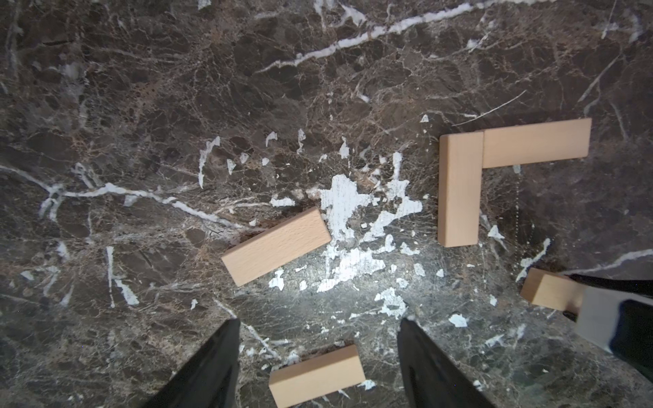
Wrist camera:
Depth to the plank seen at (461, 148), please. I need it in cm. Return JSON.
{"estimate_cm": 18.3}
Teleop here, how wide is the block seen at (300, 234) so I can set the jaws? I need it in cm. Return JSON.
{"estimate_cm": 3.0}
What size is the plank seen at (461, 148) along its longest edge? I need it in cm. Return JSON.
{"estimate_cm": 8.8}
